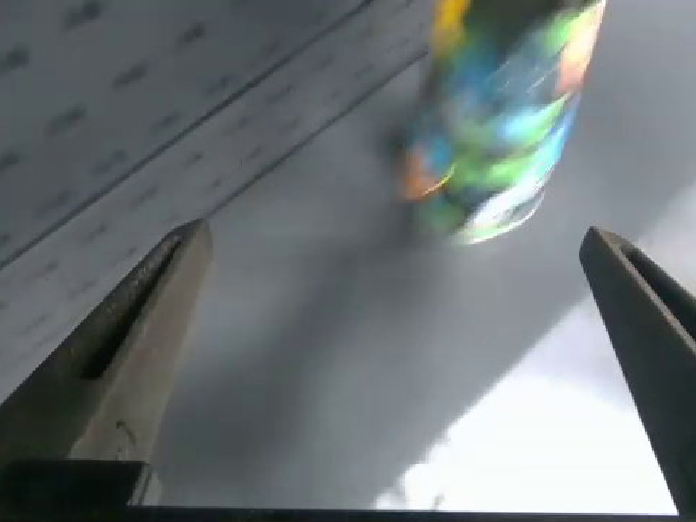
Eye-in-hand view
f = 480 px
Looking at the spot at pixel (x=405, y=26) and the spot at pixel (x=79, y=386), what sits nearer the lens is the spot at pixel (x=79, y=386).
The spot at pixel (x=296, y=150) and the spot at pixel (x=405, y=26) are 8.3 centimetres apart.
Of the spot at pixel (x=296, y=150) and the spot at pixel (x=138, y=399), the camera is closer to the spot at pixel (x=138, y=399).
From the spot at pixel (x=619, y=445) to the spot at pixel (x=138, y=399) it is 18.5 centimetres.
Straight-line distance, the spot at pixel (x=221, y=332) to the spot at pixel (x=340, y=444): 7.1 centimetres.
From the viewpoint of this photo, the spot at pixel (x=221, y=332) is 21.5 centimetres away.
